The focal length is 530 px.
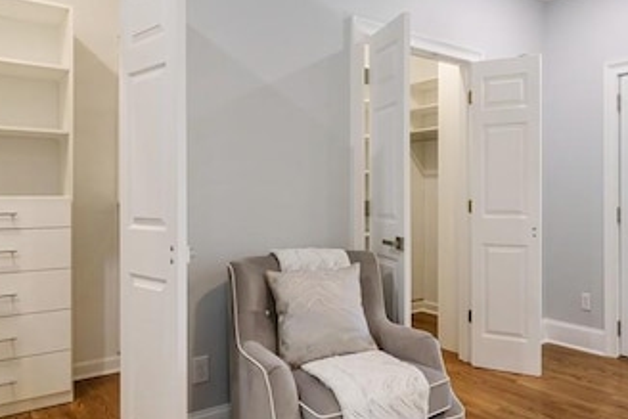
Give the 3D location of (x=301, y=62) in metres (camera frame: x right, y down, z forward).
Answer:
(-0.05, -0.80, 2.92)

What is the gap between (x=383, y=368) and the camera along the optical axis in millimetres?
2077

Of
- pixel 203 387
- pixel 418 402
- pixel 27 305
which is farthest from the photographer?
pixel 27 305

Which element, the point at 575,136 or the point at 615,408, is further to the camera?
the point at 575,136

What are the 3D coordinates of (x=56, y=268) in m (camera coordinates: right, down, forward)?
(-1.43, 0.33, 3.35)

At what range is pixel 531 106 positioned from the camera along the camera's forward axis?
10.9 ft

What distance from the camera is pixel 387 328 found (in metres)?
2.47

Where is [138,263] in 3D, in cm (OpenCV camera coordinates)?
(-67, 21, 228)

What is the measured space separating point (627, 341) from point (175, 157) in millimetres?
3357

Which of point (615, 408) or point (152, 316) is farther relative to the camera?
point (615, 408)

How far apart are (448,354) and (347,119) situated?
1.97m

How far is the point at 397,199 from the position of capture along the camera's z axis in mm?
2716

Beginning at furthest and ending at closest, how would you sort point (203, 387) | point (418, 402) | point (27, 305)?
1. point (27, 305)
2. point (203, 387)
3. point (418, 402)

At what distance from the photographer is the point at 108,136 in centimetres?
388

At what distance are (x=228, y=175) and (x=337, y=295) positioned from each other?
83 cm

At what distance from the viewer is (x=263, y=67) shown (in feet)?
9.20

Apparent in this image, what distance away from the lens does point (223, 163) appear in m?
2.71

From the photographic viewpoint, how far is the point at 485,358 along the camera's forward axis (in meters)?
3.55

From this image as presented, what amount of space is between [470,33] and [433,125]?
3.95ft

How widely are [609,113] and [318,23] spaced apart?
2242 mm

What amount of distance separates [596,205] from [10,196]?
153 inches

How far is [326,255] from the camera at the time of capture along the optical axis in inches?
104

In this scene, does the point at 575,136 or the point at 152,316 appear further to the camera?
the point at 575,136
